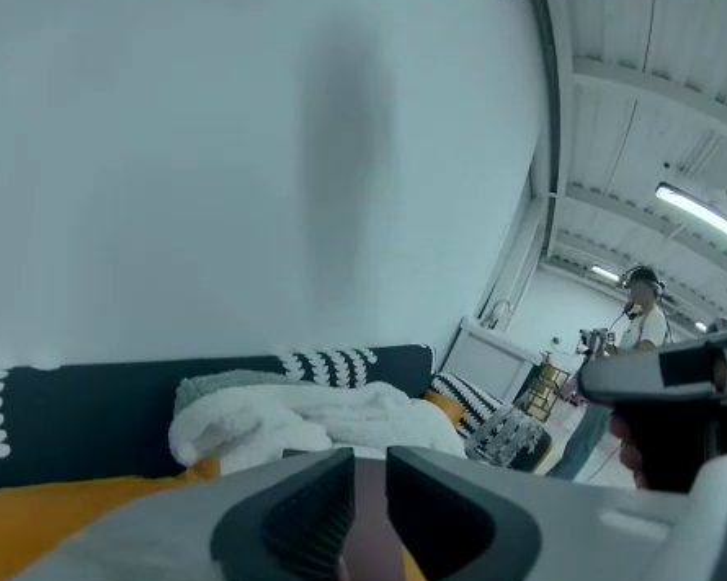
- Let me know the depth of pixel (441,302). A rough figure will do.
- approximately 1.04 metres
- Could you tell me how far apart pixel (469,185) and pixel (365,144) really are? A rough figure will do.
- approximately 0.56 metres
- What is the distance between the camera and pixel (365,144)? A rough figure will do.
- approximately 0.46 metres
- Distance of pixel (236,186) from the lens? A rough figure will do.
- approximately 0.32 metres
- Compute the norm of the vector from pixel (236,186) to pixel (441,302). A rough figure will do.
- approximately 0.91 metres
